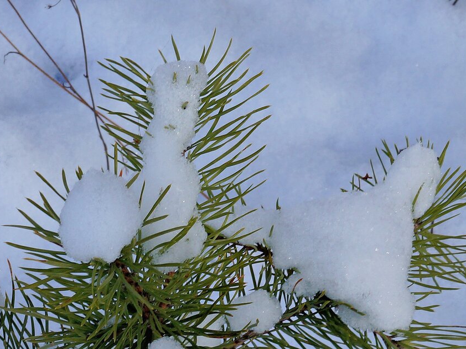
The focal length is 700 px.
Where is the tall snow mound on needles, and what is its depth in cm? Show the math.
Position in the image: (172, 162)
Opposite edges: (170, 262), (174, 63)
Span in pixels = sqrt((174 - 170)**2 + (262 - 63)**2) = 199 px
True span ~ 13.3 cm
Distance = focal length * true span / span in pixels = 700 * 13.3 / 199 = 46.8 cm
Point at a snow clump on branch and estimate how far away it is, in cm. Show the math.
Position in the image: (357, 243)
Opposite edges: (295, 291), (439, 177)
Span in pixels = sqrt((439 - 295)**2 + (291 - 177)**2) = 184 px
True span ~ 12.7 cm
Distance = focal length * true span / span in pixels = 700 * 12.7 / 184 = 48.3 cm
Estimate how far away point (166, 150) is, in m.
0.465
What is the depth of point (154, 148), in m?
0.466
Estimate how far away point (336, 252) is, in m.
0.478
